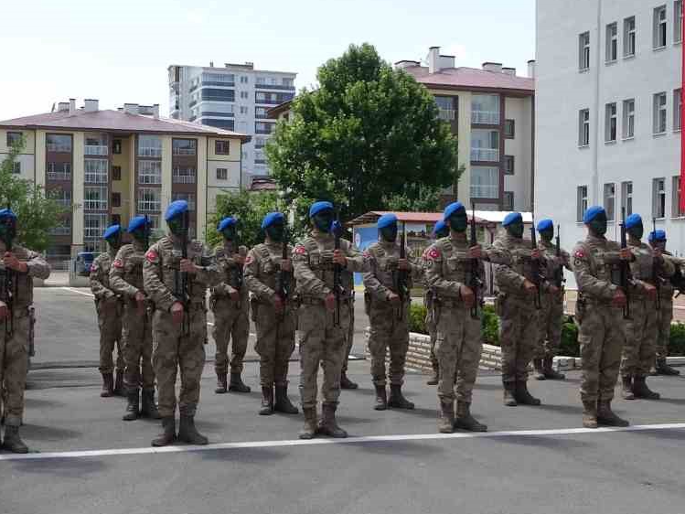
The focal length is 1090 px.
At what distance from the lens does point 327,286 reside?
1035 centimetres

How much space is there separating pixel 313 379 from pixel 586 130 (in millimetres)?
35790

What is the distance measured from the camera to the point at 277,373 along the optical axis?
11.7m

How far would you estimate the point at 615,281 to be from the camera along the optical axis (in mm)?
11245

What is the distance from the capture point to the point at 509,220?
1306cm

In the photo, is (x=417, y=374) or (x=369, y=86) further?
(x=369, y=86)

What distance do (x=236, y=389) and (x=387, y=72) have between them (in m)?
43.0

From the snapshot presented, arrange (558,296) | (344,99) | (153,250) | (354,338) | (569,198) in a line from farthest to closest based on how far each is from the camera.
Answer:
(344,99) → (569,198) → (354,338) → (558,296) → (153,250)

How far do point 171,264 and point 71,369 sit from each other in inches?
269

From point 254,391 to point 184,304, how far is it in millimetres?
4010

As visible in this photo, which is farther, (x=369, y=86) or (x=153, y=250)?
(x=369, y=86)

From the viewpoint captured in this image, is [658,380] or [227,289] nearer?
[227,289]

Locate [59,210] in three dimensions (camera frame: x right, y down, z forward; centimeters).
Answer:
(-1769, -289, 6760)

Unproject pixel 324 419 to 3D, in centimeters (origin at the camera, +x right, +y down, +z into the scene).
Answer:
(-17, 148, 999)

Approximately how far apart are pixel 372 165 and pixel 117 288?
43.0 m

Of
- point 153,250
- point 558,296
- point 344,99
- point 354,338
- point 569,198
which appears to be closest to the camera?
point 153,250

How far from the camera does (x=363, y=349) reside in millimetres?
19228

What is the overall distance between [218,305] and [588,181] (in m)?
32.7

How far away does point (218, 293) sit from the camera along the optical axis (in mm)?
11619

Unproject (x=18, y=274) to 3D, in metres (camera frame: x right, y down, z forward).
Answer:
(-2.80, 0.15, 9.31)

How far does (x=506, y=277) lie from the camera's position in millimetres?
12180

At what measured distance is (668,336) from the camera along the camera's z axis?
50.0ft

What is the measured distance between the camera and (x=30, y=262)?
30.9 ft
